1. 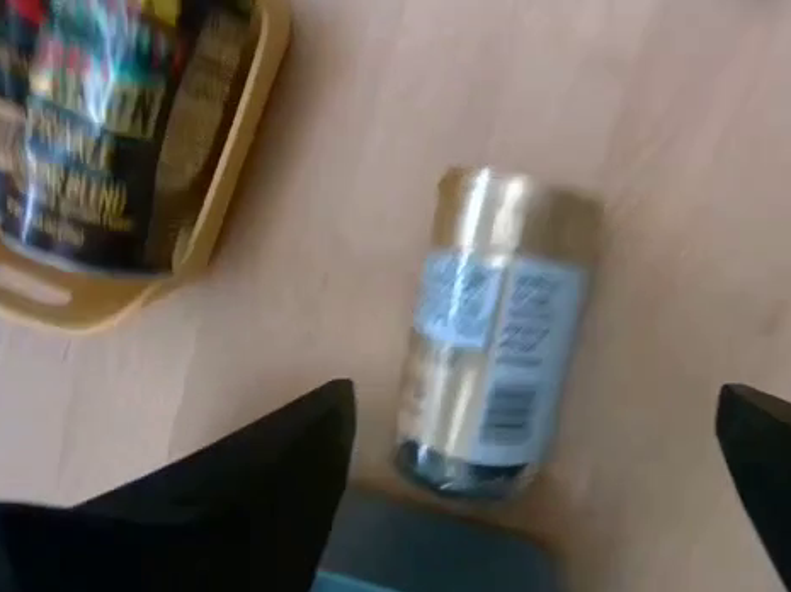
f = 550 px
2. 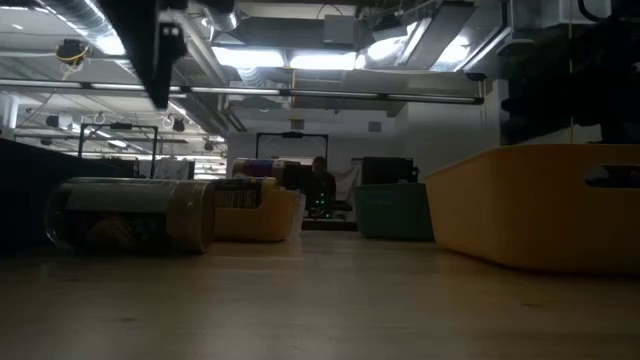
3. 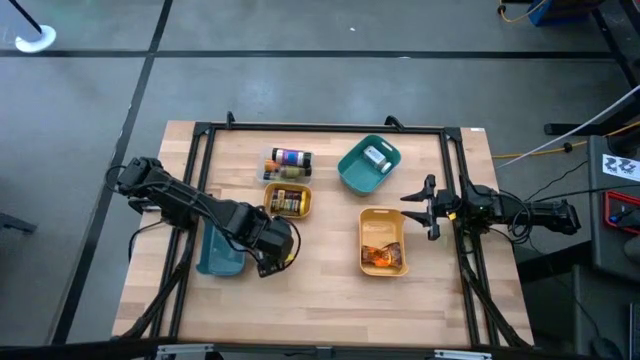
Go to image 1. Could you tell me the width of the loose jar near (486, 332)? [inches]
2.3 inches
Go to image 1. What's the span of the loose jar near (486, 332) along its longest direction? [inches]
4.5 inches
